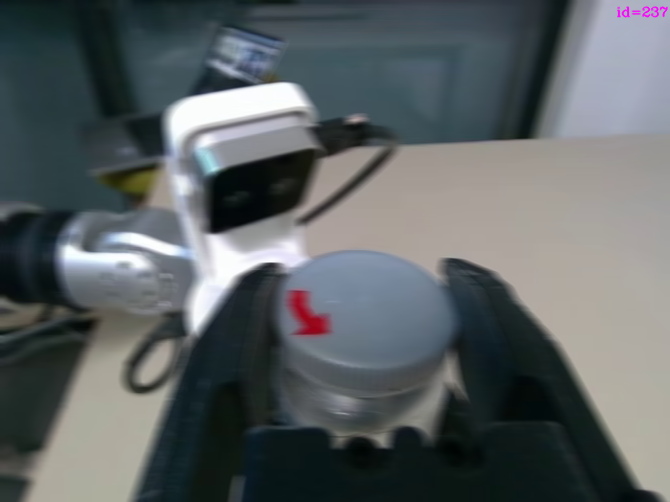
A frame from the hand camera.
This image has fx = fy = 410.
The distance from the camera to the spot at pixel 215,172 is 5.1 inches.
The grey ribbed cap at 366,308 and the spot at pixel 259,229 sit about 3.0 inches from each other.
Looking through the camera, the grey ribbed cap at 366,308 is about 4.2 inches away.
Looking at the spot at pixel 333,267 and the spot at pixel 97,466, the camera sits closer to the spot at pixel 333,267.
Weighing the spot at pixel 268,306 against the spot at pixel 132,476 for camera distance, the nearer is the spot at pixel 268,306.
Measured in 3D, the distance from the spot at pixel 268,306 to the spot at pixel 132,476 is 8.3 inches.
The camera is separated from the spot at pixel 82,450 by 10.3 inches.
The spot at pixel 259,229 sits 6.7 inches from the camera.
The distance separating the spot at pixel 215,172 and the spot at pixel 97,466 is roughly 8.9 inches.
